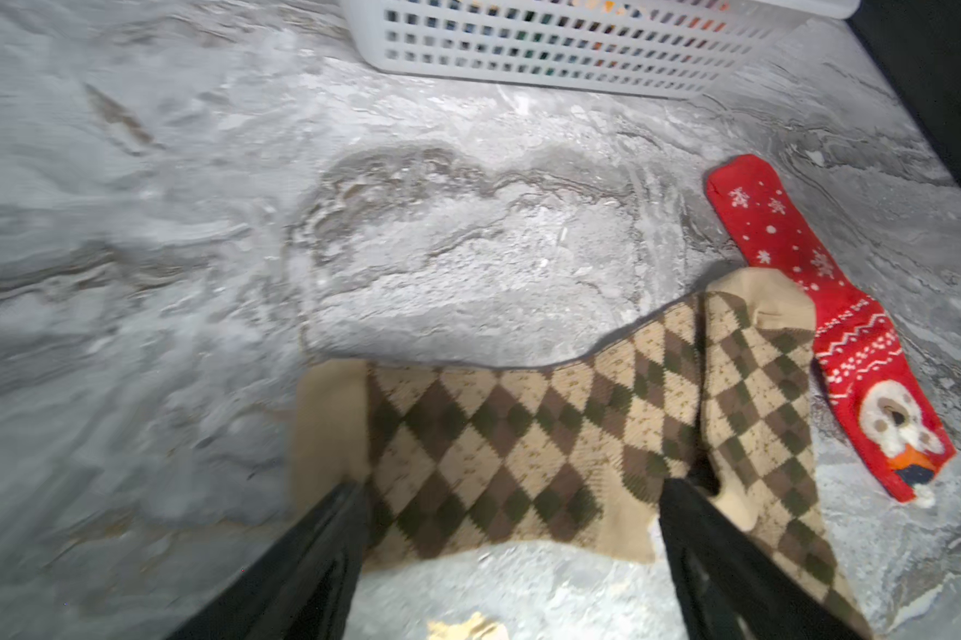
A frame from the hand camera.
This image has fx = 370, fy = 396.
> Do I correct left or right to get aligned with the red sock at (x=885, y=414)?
right
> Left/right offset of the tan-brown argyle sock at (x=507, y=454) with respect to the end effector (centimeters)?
Looks like 0.5cm left.
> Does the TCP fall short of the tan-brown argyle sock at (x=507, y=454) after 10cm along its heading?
no
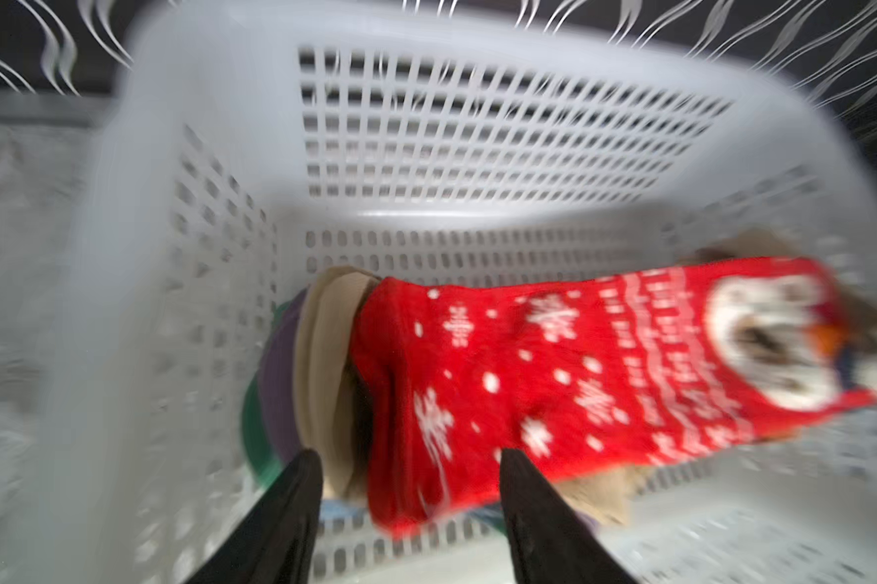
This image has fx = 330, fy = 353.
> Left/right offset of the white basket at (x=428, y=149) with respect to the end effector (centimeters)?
Looks like 0.8cm right.
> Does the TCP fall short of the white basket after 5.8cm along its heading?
yes
